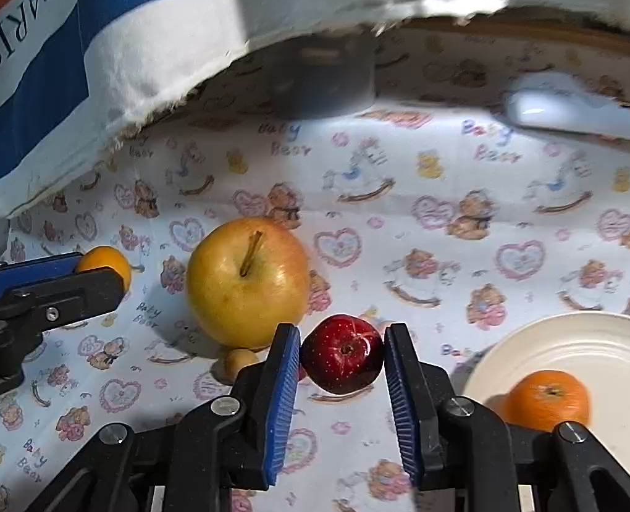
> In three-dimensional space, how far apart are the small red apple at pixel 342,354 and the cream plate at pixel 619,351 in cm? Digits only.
21.5
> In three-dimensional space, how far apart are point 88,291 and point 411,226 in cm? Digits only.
19.8
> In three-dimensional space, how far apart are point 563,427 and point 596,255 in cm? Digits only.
21.3
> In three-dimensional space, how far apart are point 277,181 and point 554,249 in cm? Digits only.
19.9
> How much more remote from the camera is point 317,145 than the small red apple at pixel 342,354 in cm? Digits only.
11.8
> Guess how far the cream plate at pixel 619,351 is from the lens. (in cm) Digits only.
19.1
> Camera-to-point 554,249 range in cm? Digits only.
22.2
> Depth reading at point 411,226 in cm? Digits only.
24.8
